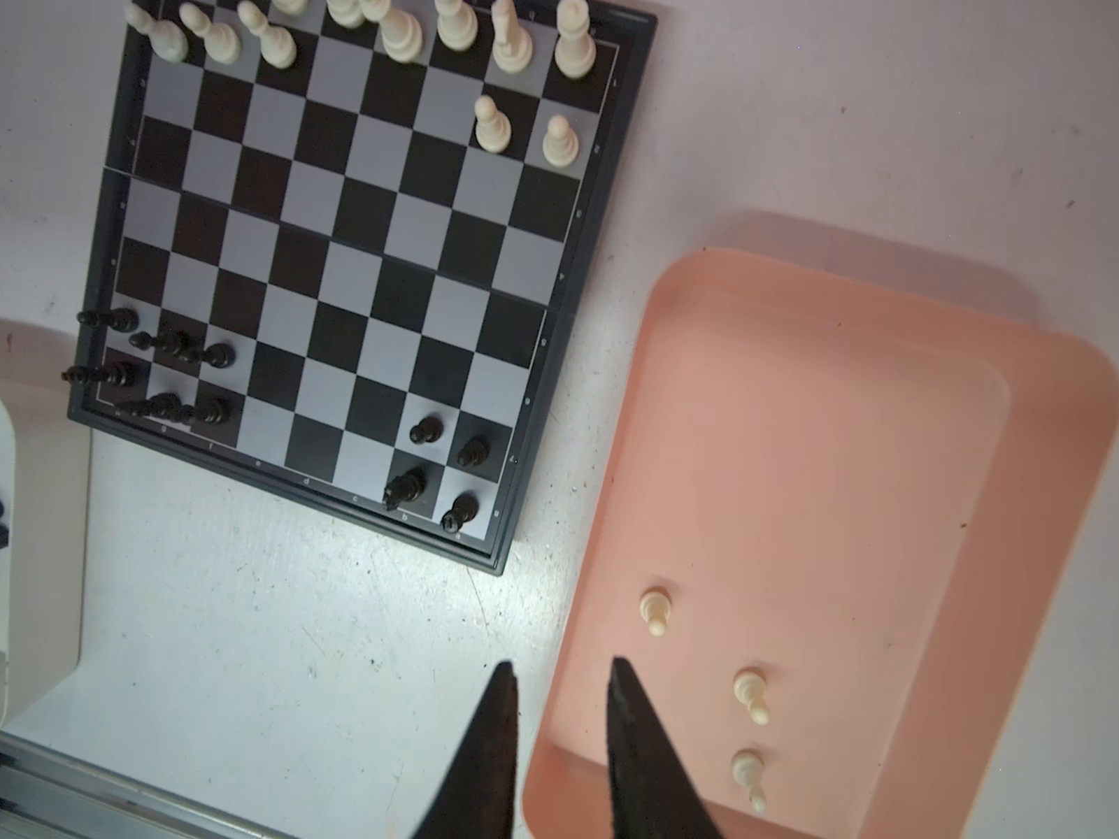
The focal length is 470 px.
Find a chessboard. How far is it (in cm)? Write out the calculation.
Location: (317, 231)
Edge pixels: (106, 168), (579, 296)
Span in the image = √((579 − 106)² + (296 − 168)²) = 490 px
Real span ≈ 24.8 cm
Distance from the camera = focal length × real span ÷ span in the image = 470 × 24.8 ÷ 490 = 23.8 cm
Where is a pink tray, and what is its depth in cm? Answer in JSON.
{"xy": [863, 441], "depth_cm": 22.8}
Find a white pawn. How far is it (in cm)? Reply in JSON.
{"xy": [164, 33], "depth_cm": 22.0}
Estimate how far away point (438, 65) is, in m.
0.216
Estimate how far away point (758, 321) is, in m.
0.227
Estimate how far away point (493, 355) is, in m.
0.224
